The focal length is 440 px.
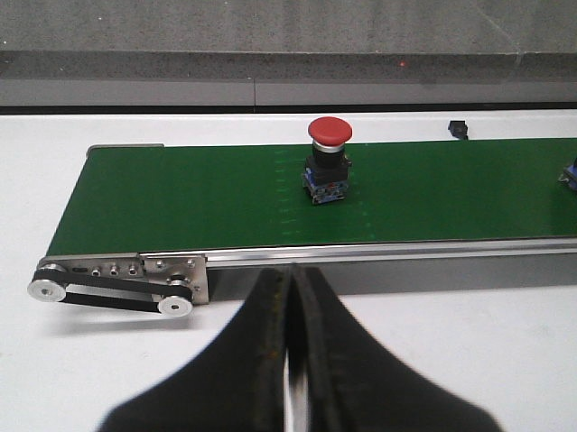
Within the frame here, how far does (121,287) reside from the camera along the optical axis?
35.6 centimetres

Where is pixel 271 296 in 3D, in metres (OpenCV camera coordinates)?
(-0.004, 0.018, 0.101)

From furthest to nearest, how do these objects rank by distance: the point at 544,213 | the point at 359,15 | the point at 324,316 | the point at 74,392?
the point at 359,15, the point at 544,213, the point at 74,392, the point at 324,316

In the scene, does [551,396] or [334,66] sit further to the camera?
[334,66]

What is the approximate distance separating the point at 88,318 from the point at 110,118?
338mm

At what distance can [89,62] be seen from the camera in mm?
587

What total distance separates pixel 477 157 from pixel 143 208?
0.344 meters

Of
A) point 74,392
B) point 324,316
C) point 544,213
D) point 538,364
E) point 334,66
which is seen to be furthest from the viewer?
point 334,66

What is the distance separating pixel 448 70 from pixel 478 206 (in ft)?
0.958

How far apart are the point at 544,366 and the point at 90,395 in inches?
14.46

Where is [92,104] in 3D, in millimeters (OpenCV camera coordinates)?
(-283, -162, 638)

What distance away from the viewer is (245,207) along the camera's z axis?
408mm

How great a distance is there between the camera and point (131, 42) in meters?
0.594

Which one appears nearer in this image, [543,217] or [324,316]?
[324,316]

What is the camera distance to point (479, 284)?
43.7 centimetres

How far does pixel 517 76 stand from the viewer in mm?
638

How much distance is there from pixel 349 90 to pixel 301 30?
114mm

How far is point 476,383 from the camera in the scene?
36.6 cm

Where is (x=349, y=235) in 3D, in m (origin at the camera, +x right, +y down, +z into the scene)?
(0.053, 0.017, 0.386)

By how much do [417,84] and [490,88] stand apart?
0.112 metres

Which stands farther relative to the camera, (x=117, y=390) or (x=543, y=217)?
(x=543, y=217)

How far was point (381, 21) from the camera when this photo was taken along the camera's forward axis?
67.2 cm

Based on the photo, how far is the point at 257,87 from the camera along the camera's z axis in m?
0.631
